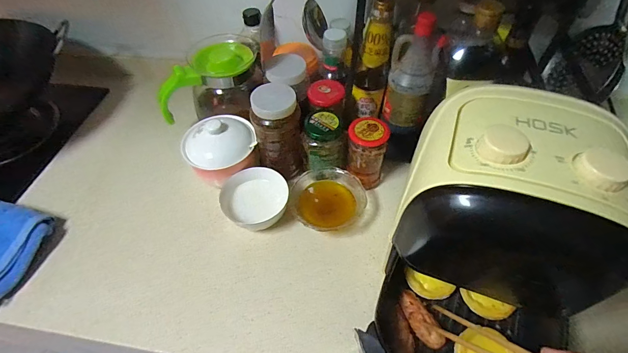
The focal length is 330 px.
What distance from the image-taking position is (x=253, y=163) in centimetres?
58.6

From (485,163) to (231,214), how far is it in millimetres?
381

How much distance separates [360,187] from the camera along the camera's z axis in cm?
54.8

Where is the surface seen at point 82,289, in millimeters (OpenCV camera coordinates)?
(-344, 167, 490)

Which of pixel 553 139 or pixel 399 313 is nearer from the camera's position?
pixel 553 139

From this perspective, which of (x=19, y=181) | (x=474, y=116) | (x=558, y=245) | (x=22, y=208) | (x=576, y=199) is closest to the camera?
(x=576, y=199)

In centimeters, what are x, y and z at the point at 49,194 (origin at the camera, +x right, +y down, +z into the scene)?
(-48.4, 3.3, 60.3)

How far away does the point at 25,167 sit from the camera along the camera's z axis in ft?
2.272

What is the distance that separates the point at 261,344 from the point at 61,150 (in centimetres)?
56.5

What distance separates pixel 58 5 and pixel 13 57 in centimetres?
14.1

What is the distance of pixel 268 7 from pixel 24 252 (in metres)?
0.538

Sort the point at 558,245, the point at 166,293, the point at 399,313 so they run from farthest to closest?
the point at 166,293 > the point at 399,313 > the point at 558,245

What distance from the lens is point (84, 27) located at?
2.426 ft

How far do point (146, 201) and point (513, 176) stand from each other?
559 mm

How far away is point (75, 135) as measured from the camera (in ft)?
2.274

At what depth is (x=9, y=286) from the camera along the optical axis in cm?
48.8

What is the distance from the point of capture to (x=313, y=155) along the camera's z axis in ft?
1.833

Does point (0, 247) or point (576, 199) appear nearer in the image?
point (576, 199)

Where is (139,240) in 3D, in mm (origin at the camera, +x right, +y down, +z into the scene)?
(-285, 105, 538)

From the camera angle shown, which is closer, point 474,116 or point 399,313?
point 474,116

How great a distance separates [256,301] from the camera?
18.74 inches

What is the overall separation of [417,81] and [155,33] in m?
0.582

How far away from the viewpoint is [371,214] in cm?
57.6
